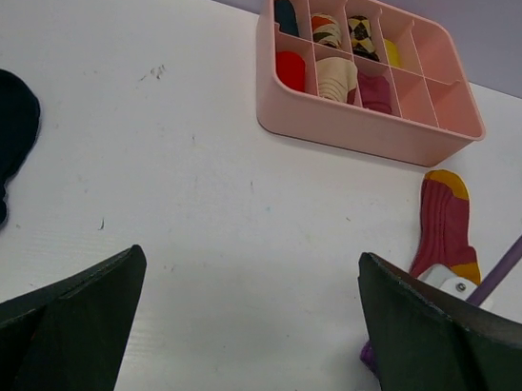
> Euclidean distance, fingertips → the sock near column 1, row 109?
Approx. 13.7 inches
